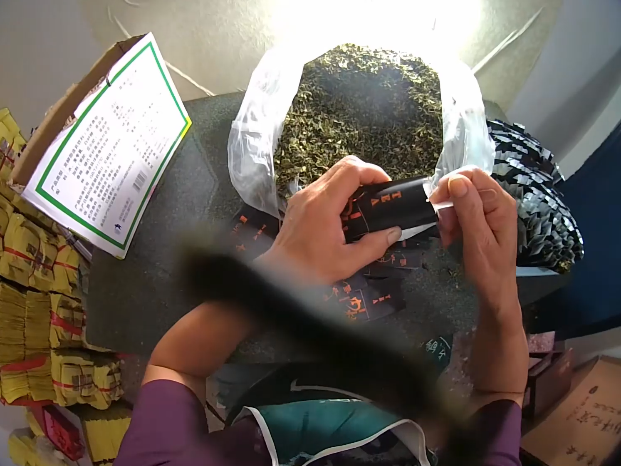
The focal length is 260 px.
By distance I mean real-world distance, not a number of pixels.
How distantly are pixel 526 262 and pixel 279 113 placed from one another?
0.43 meters

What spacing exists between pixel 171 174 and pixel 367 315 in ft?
1.49

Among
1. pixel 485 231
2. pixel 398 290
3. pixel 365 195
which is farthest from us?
pixel 398 290

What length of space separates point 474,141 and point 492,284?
0.731 ft

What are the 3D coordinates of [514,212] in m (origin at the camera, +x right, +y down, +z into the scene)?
(0.163, -0.013, 0.154)

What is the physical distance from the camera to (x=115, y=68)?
23.3 cm

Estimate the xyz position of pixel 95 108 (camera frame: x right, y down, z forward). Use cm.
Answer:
(-30.8, -17.4, 23.4)

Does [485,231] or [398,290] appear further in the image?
[398,290]

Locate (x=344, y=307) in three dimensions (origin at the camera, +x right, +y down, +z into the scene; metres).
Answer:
(0.051, 0.110, 0.366)

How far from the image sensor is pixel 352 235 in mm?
229

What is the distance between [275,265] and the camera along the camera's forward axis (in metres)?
0.23

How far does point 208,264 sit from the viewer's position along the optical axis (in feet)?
1.26

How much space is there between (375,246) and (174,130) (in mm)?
477

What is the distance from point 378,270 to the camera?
0.39 meters

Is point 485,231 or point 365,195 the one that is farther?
point 365,195

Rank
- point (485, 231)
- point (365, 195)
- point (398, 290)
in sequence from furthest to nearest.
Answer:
1. point (398, 290)
2. point (365, 195)
3. point (485, 231)

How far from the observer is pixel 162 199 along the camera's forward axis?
0.44m

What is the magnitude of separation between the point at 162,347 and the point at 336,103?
43.5 centimetres

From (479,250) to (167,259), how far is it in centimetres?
43.9

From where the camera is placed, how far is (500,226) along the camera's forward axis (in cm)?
15.6

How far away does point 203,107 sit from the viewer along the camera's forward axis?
536 mm

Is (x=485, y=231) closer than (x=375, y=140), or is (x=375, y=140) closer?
(x=485, y=231)

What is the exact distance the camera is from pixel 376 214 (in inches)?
8.35
